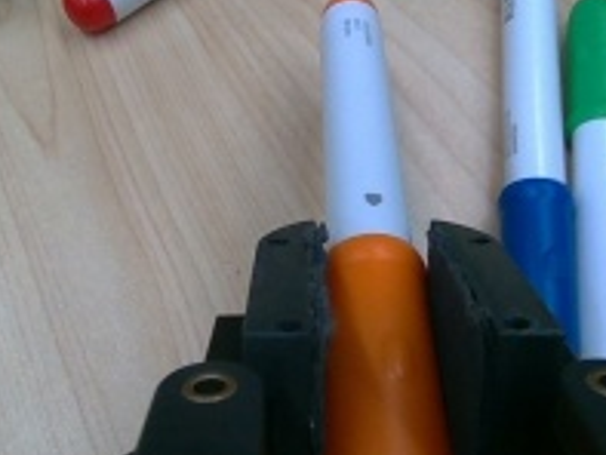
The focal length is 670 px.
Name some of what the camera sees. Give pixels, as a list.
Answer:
- orange marker (367, 244)

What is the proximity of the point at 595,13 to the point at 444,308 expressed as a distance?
0.130 metres

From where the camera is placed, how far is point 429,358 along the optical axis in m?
0.089

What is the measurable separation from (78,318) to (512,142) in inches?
4.40

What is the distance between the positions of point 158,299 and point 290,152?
0.168ft

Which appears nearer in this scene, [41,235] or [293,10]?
[41,235]

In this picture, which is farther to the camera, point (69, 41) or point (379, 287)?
point (69, 41)

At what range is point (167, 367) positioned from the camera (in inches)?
5.88

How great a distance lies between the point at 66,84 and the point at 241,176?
0.058m

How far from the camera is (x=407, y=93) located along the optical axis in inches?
7.28

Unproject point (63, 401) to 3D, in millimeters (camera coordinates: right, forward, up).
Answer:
(-52, 146, -38)

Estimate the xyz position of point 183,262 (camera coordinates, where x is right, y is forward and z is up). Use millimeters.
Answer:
(-29, 161, -8)

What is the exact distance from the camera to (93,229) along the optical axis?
0.165 meters

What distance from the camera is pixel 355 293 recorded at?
95 mm

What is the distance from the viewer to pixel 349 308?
0.094m

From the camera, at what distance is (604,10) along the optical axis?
0.180m

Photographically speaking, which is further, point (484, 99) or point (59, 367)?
point (484, 99)

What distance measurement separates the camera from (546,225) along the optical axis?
0.149 meters
